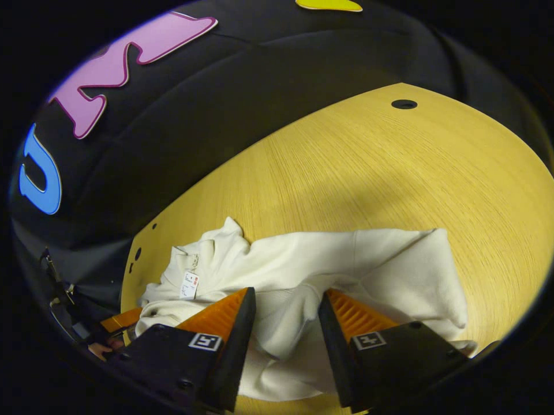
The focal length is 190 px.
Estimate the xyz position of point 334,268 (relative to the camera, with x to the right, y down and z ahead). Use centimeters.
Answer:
(5.3, 6.4, 15.5)

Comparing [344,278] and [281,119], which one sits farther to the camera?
[281,119]

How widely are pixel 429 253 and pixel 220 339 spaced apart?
5.93 inches

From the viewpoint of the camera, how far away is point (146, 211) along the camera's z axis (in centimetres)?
46.8

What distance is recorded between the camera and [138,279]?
375mm

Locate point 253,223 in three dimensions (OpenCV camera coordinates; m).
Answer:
(-0.035, 0.027, 0.267)

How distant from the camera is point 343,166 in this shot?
243 mm

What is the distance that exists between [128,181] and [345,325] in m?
0.533

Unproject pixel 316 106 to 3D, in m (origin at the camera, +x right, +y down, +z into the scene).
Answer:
(0.092, -0.275, 0.372)

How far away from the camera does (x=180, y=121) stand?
1.009 ft

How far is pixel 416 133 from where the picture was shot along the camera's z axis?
0.663 feet

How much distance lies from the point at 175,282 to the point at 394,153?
1.362ft

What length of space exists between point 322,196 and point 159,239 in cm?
43.5

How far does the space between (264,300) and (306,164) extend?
23.0 centimetres

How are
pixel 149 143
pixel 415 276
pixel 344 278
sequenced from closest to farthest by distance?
pixel 415 276, pixel 344 278, pixel 149 143

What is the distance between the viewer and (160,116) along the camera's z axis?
0.277m

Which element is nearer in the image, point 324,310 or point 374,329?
point 374,329

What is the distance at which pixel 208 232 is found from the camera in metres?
0.284

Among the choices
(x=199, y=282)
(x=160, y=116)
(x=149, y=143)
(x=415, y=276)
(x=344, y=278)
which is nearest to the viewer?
(x=415, y=276)

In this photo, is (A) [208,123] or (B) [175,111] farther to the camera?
(A) [208,123]

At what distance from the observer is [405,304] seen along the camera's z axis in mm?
94

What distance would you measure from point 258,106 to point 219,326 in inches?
16.10

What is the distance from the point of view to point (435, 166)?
0.160 metres
